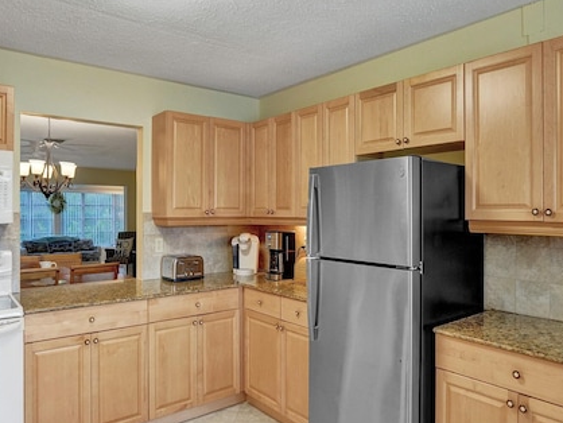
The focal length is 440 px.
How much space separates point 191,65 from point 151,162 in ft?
2.60

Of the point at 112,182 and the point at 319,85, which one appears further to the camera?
the point at 112,182

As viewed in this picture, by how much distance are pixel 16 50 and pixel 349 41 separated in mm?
2108

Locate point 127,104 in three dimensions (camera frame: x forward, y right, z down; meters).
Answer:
(3.32, -1.17, -0.80)

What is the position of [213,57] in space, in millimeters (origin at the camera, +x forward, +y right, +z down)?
(2977, -460, -1032)

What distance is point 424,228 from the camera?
6.53 ft

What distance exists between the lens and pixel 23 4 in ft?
7.20

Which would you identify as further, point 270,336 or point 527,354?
point 270,336

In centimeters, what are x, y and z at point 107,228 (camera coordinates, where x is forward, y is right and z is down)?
(1006, -404, 40)

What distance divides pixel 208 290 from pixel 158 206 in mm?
776

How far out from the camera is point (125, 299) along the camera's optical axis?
2658mm

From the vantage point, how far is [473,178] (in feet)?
6.97

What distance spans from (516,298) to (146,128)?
274 centimetres

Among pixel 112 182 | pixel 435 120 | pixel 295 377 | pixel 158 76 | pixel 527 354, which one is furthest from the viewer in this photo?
pixel 112 182

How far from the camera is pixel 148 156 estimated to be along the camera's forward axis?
3.39 meters

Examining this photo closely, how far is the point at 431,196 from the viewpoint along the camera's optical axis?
203 centimetres

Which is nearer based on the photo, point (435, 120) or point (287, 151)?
point (435, 120)

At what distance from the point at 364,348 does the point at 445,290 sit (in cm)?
48

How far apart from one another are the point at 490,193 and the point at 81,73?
274 cm

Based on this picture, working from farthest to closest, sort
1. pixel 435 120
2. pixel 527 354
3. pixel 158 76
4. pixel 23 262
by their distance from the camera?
pixel 23 262 → pixel 158 76 → pixel 435 120 → pixel 527 354

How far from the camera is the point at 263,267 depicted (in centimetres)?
381

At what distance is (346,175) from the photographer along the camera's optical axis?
224cm

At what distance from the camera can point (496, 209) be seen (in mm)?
2050
